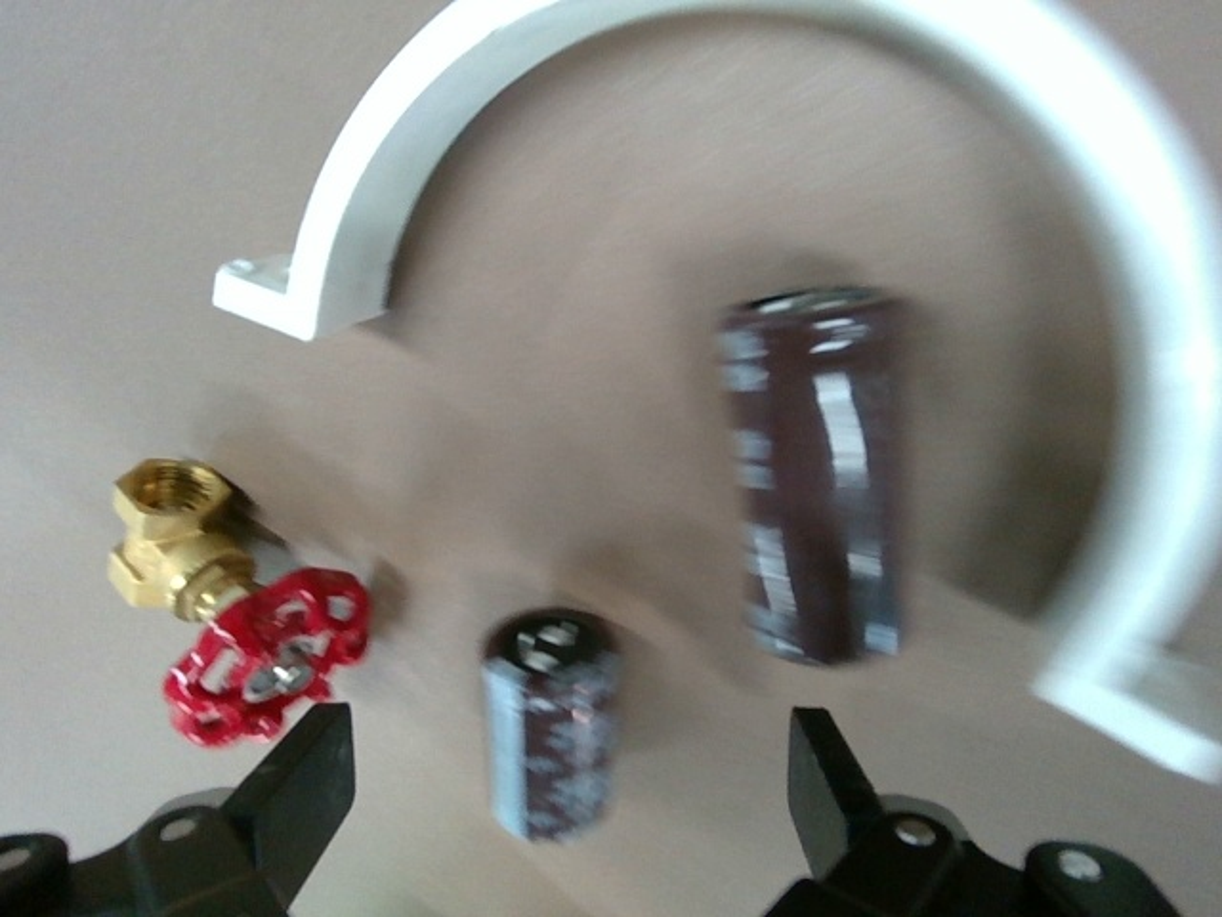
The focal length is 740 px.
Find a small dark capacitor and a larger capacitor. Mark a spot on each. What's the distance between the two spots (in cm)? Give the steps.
Small dark capacitor: pixel (552, 728), depth ≈ 15.9 cm
Larger capacitor: pixel (816, 480), depth ≈ 12.0 cm
Gap across the image ≈ 7.1 cm
Depth gap = 15.9 − 12.0 = 3.9 cm
Straight-line distance = √(gap across the image² + depth gap²) = √(7.1² + 3.9²) = 8.1 cm
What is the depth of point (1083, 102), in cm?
9.4
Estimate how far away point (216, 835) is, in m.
0.103
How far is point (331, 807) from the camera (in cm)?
14.1
